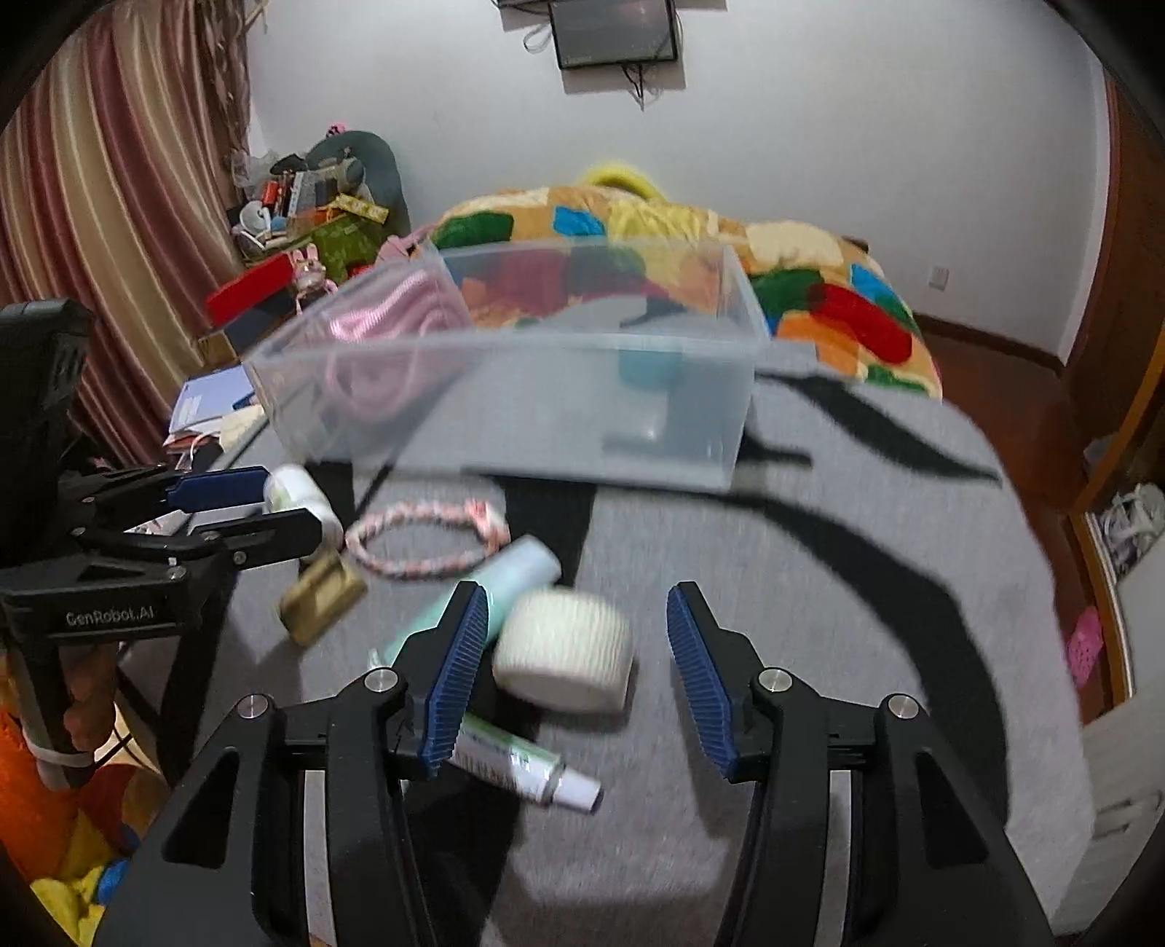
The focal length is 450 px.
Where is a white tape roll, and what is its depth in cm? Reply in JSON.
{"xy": [564, 645], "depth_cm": 11.0}
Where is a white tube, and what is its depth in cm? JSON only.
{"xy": [491, 754], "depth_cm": 10.7}
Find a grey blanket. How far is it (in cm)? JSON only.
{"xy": [871, 551], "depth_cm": 15.5}
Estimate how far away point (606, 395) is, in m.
0.17
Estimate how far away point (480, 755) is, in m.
0.11
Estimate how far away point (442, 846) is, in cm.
9.8
